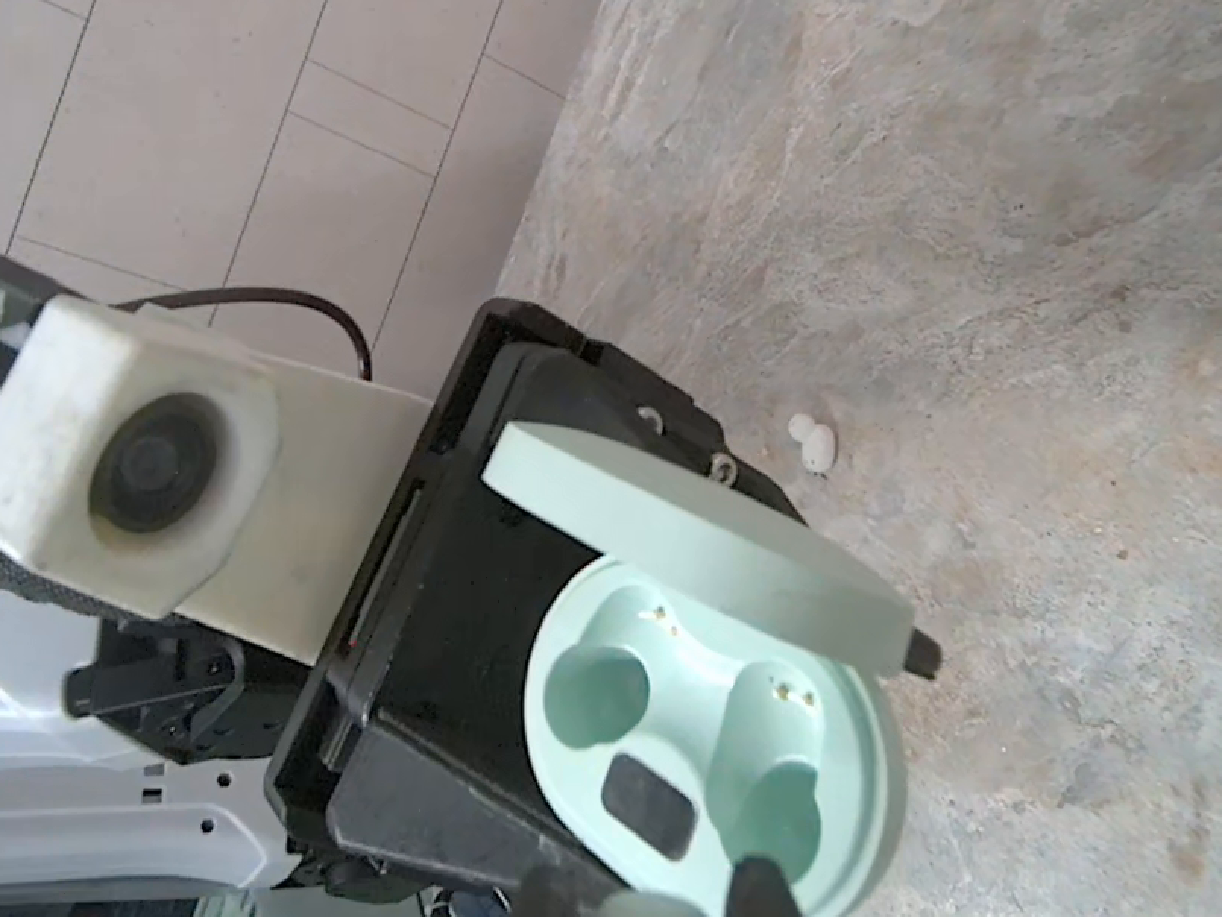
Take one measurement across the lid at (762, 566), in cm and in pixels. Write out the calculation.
Real size ≈ 5.4 cm
Edge pixels: (495, 444), (910, 634)
Size in pixels = √((910 - 495)² + (634 - 444)²) = 456 px
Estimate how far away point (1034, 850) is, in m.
0.37
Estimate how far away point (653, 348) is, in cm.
61.3
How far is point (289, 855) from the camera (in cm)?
47.3
